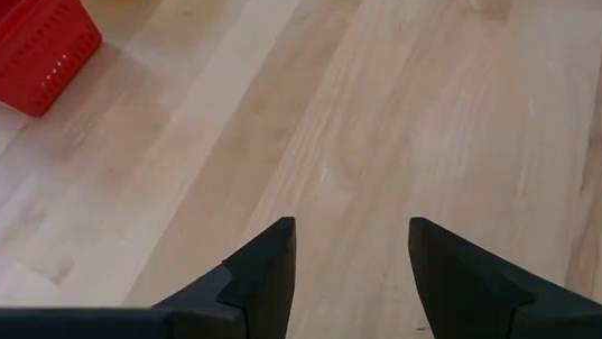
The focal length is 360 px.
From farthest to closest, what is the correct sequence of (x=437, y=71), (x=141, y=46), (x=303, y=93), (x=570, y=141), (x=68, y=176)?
(x=141, y=46) > (x=68, y=176) > (x=303, y=93) > (x=437, y=71) > (x=570, y=141)

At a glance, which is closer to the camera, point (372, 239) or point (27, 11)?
point (372, 239)

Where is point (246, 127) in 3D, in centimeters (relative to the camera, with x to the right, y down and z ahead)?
(-3.3, -2.6, 22.3)

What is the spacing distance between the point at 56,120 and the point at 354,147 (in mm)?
240

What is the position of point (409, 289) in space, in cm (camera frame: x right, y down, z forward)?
(4.6, 5.0, 14.9)

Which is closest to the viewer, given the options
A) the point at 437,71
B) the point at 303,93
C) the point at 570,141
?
the point at 570,141

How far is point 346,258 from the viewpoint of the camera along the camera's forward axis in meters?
0.164

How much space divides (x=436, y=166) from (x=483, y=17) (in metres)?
0.104

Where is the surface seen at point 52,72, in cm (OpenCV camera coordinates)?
(-19.5, -7.6, 29.2)

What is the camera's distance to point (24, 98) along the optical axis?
27.9cm

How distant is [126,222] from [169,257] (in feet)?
0.138

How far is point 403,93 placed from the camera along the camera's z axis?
20.0 cm

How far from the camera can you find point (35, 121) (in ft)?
0.973

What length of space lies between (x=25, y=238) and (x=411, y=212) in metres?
0.237

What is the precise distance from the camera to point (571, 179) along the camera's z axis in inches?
5.92

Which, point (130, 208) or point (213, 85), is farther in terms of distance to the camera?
point (213, 85)

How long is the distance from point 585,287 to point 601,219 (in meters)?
0.030

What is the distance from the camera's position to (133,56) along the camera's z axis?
0.300 metres

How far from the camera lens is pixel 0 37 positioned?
0.825 ft

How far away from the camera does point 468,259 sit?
7.3 cm

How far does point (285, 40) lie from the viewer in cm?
25.2

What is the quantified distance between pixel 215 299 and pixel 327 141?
146 millimetres

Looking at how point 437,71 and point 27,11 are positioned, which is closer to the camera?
point 437,71
